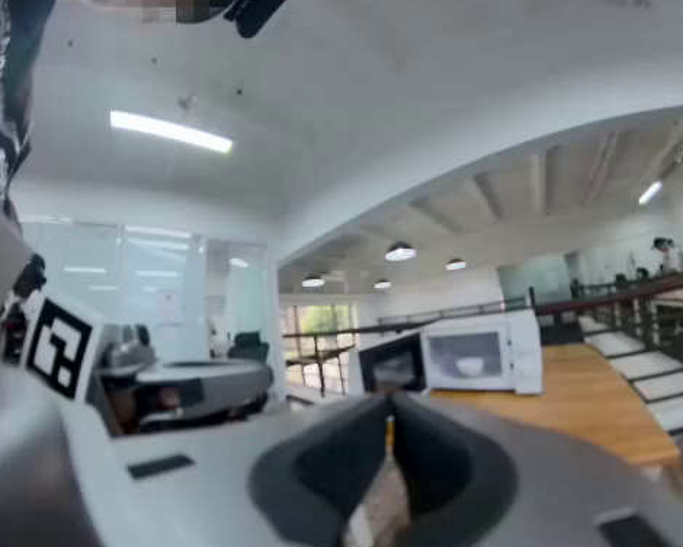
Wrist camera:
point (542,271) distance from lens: 371 cm.
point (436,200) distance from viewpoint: 425 cm.
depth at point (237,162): 311 cm.
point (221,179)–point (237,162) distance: 35 cm.
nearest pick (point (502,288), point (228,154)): Point (228,154).
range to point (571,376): 46 cm.
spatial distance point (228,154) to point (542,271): 643 cm.
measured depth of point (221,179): 312 cm.
